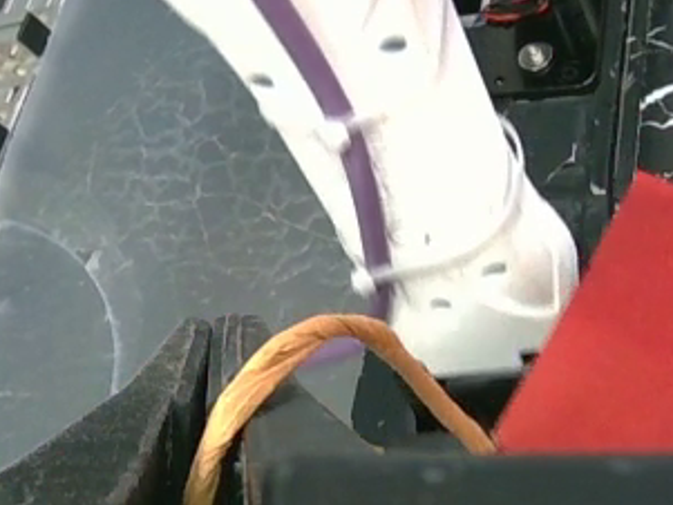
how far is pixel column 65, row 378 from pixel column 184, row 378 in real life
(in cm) 50.0 cm or so.
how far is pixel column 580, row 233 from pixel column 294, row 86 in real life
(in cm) 28.1 cm or so.
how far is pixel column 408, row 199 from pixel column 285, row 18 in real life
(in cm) 7.0 cm or so.
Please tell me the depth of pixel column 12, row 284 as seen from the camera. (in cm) Looks like 65.0 cm.
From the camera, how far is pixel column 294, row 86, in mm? 220 mm, roughly.
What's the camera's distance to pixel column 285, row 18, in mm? Roughly 198 mm.
